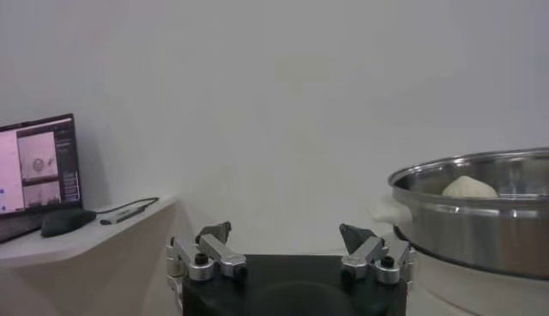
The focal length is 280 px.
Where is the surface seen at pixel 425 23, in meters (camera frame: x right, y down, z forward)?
(0.333, -0.302, 0.623)

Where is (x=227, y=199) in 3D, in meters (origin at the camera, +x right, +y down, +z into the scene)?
(-0.124, 0.104, 0.730)

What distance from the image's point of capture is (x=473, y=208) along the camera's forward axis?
274 millimetres

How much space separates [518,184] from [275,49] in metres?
0.545

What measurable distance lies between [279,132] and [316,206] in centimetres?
20.4

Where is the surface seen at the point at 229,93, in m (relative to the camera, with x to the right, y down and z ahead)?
(-0.116, -0.165, 0.704)

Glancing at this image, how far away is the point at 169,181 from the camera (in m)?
0.746

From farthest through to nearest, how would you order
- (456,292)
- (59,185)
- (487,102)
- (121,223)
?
1. (59,185)
2. (487,102)
3. (121,223)
4. (456,292)

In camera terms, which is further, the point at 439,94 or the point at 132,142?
the point at 132,142

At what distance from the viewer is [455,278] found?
30.8 centimetres

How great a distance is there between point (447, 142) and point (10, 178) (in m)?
1.104

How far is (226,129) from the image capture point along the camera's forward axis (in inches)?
28.06

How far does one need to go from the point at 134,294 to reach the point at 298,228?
50.8 cm

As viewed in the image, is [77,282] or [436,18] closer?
[436,18]

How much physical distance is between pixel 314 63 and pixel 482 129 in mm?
406

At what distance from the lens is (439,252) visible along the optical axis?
1.026ft

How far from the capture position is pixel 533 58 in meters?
0.593

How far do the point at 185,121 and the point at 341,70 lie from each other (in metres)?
0.407

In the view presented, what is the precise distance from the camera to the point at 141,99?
738mm

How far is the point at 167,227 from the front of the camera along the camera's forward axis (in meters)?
0.758

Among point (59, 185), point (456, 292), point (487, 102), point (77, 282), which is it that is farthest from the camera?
point (77, 282)

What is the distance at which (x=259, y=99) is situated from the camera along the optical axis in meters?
0.695

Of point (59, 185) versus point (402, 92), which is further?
point (59, 185)
